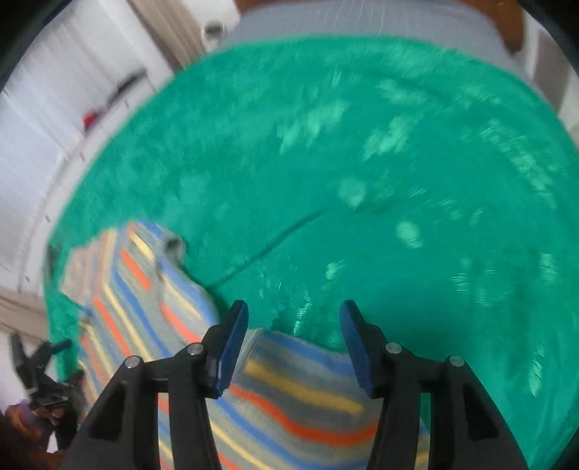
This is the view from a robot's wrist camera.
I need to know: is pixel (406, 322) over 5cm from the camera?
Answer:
yes
